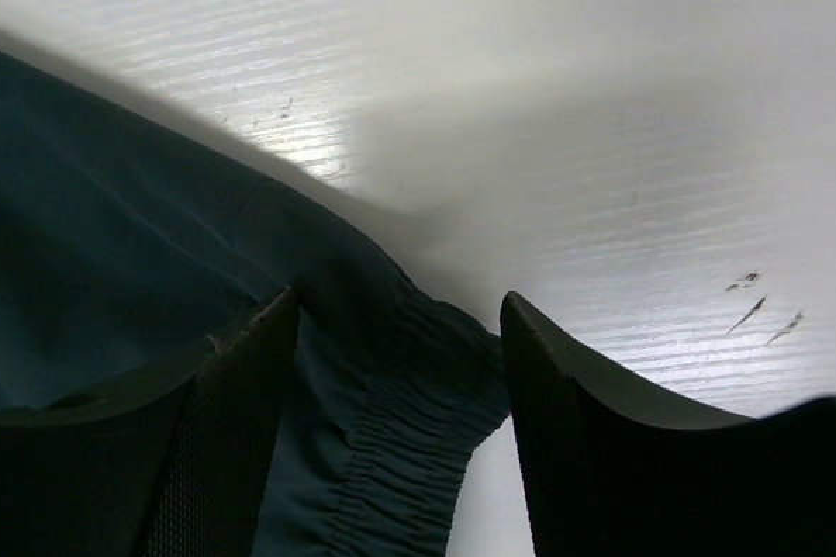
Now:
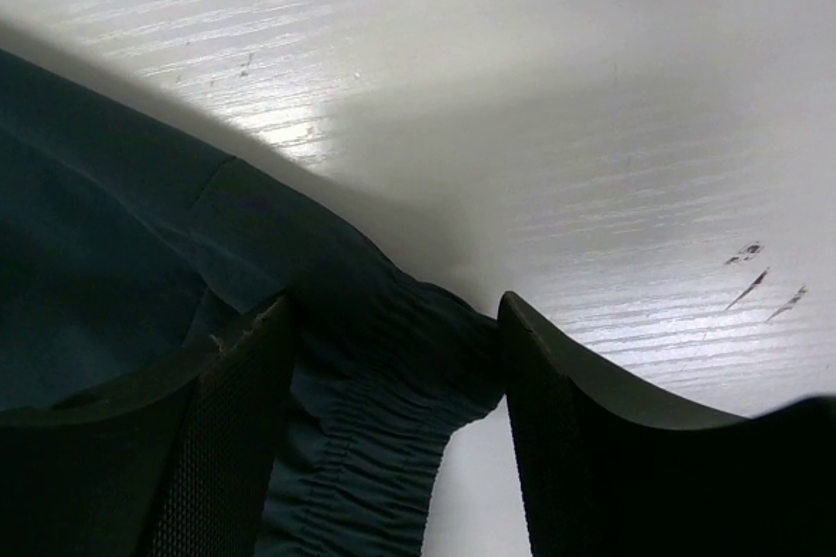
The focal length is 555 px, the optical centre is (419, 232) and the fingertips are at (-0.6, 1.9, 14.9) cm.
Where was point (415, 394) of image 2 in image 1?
[432, 406]
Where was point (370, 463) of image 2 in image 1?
[394, 476]
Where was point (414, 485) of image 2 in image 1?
[437, 499]
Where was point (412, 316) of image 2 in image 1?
[424, 327]
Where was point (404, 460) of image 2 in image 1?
[427, 475]
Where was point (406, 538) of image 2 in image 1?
[428, 549]
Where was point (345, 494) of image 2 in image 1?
[371, 504]
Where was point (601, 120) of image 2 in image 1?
[610, 156]
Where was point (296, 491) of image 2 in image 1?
[325, 500]
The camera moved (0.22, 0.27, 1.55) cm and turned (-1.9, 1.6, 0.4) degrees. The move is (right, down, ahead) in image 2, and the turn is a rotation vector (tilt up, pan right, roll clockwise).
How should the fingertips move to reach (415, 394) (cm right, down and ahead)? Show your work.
Match in image 1: (432, 406)
Lens distortion: small
Without the rotation = (432, 406) rotated by (1.9, -1.6, -0.4) degrees = (418, 386)
Disparity in y = 386 - 394 = -8 px, too small to triangulate
Depth by eye ~ 16.4 cm
Right of the camera = (x - centre x) * depth / focal length = (415 - 419) * 16.4 / 555 = -0.1 cm
Down from the camera = (y - centre y) * depth / focal length = (394 - 232) * 16.4 / 555 = 4.8 cm
From the fingertips = (right, down, depth) - fingertips = (-0.1, 4.8, 16.4) - (-0.6, 1.9, 14.9) = (0.5, 2.9, 1.5) cm
Between the fingers? no
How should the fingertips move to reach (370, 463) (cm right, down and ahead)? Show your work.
Match in image 1: (394, 476)
Lens distortion: small
Without the rotation = (394, 476) rotated by (1.9, -1.6, -0.4) degrees = (381, 455)
Disparity in x = 381 - 370 = 11 px
Pixels from centre = 381 - 419 = -38 px
Depth = (focal length * move right - pixels from centre * move ahead) / disparity = (555 * 0.22 - (-38) * 1.55) / 11 = (122.1 - (-58.9)) / 11 = 181 / 11 = 16.5 cm
Right of the camera = (x - centre x) * depth / focal length = (370 - 419) * 16.5 / 555 = -1.5 cm
Down from the camera = (y - centre y) * depth / focal length = (463 - 232) * 16.5 / 555 = 6.9 cm
From the fingertips = (right, down, depth) - fingertips = (-1.5, 6.9, 16.5) - (-0.6, 1.9, 14.9) = (-0.9, 5.0, 1.6) cm
Between the fingers? no
